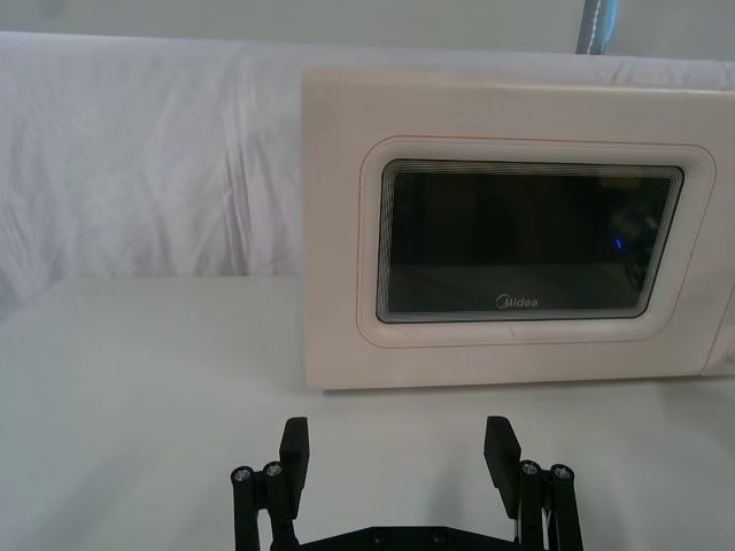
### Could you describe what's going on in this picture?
A pale microwave with a dark window sits on a smooth, light-coloured surface, with its right side cut off by the edge of the photo. Behind it hangs a wrinkled white cloth. The two black fingers of a gripper reach in from the bottom, open and holding nothing.

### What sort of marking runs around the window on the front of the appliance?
A thin reddish outline with rounded corners

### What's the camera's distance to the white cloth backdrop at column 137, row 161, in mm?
628 mm

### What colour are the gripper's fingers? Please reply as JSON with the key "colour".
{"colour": "black"}

